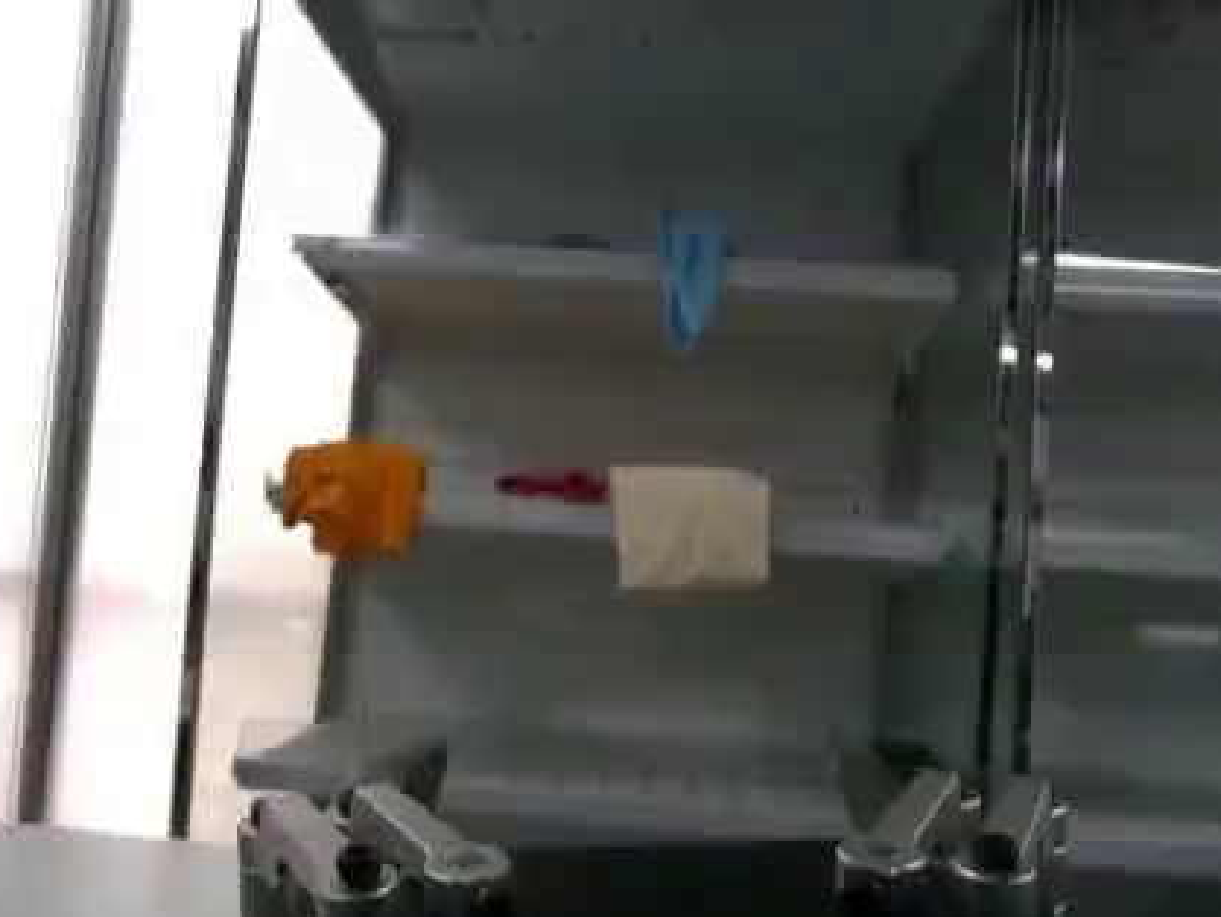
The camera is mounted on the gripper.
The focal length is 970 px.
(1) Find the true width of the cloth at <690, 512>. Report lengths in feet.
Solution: Approximately 0.6 feet.
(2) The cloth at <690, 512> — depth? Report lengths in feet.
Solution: Maybe 4.0 feet.
